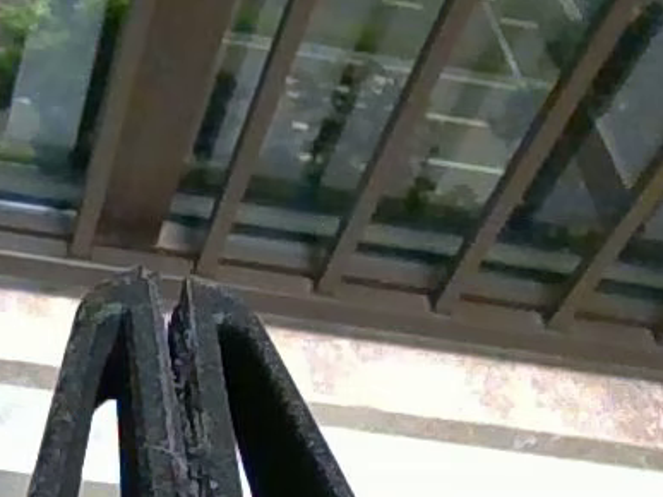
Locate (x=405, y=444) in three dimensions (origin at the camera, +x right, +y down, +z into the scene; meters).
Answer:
(0.077, 0.218, 1.266)

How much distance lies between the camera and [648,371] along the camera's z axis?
130.4 centimetres

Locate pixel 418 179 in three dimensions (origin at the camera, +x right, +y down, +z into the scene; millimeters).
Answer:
(79, -67, 1145)

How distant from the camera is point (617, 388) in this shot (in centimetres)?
129.4

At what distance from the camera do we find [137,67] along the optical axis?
991 millimetres

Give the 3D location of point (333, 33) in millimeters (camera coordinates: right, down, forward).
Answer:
(-4, -188, 1017)

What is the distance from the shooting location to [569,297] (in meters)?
1.224

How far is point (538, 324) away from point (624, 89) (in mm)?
269

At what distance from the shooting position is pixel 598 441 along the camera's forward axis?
1.239m

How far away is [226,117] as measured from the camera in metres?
1.067

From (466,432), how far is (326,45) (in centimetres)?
43.7

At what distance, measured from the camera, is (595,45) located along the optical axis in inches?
40.85

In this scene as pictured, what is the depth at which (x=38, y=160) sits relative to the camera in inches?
42.63

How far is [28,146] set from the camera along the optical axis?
3.496 ft
